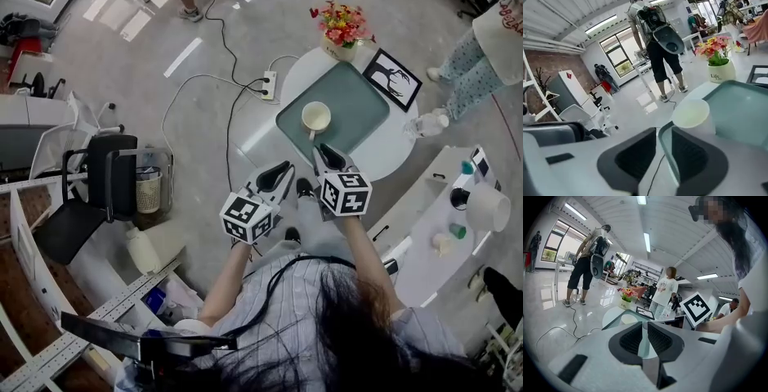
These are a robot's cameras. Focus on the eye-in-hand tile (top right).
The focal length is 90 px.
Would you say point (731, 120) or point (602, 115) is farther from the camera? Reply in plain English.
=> Comparing how far point (731, 120) and point (602, 115) are from the camera, the farther is point (602, 115).
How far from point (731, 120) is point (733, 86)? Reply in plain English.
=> Going straight from point (733, 86) to point (731, 120) covers 0.16 meters.
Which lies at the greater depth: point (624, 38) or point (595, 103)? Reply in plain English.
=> Of point (624, 38) and point (595, 103), the one sitting further away is point (624, 38).
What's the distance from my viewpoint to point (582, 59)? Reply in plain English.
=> Point (582, 59) appears at a camera distance of 4.01 meters.
